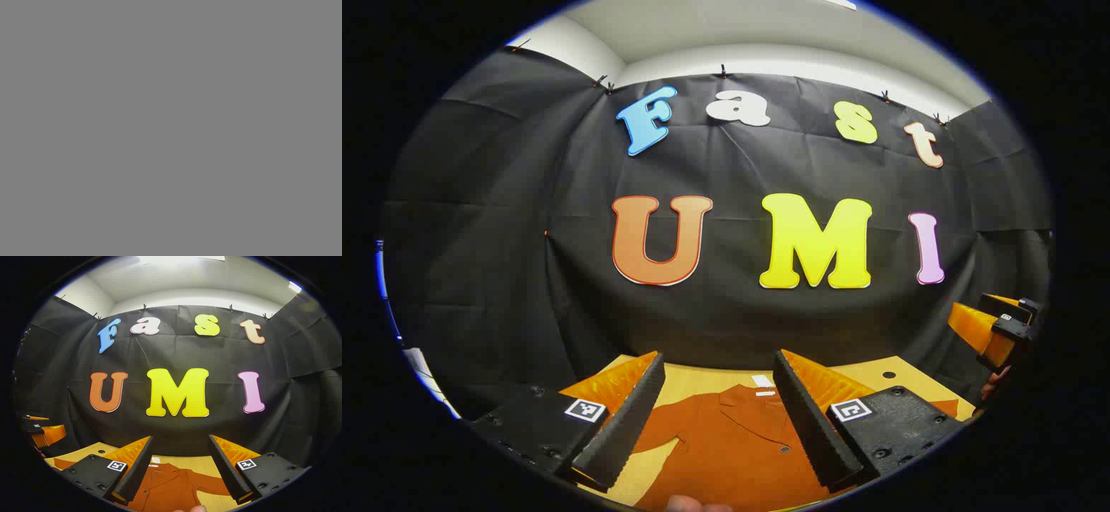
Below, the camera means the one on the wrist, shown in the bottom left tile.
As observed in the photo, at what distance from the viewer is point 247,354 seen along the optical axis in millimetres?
641

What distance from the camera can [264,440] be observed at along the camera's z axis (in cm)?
49.9

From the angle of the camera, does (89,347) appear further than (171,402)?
Yes

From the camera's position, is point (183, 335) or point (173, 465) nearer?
point (173, 465)

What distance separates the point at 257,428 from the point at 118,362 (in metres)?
1.061

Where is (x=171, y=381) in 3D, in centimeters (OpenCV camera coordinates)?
(-0.1, -1.5, 63.9)

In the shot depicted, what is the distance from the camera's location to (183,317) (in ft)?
2.563

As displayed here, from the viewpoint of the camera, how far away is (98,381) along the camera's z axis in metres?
0.701

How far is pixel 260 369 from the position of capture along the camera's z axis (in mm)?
595

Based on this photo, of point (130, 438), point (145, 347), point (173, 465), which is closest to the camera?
point (173, 465)

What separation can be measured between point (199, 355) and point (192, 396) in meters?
0.296

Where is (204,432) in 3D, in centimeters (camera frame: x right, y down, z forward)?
(18.0, 30.7, 56.9)

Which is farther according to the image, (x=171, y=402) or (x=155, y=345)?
(x=155, y=345)

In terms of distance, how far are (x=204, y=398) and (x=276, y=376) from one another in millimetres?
577

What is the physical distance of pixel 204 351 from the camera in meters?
0.691

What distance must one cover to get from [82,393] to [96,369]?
23.3 cm

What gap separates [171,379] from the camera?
2.105 feet

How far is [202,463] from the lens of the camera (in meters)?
0.494

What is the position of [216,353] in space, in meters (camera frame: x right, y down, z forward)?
(0.292, -0.233, 0.678)

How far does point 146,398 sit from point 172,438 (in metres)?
0.305

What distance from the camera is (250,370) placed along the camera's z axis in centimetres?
60.6

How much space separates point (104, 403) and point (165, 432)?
45.3cm

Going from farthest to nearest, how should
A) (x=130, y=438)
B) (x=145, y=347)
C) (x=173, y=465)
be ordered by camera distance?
(x=145, y=347), (x=130, y=438), (x=173, y=465)
